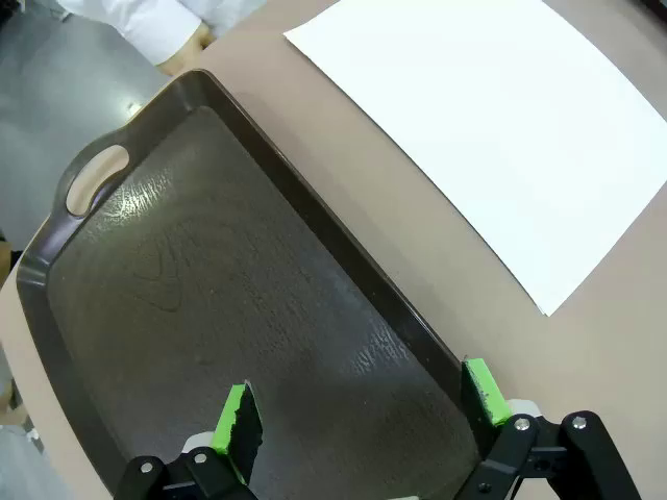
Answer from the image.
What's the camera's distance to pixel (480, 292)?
around 9.1in
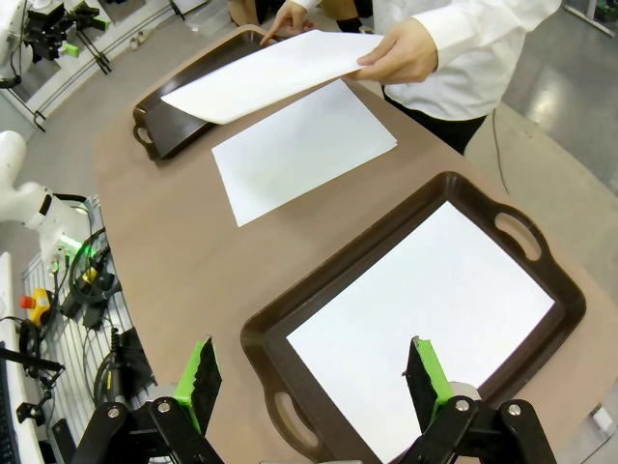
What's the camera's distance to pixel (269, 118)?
around 26.2in
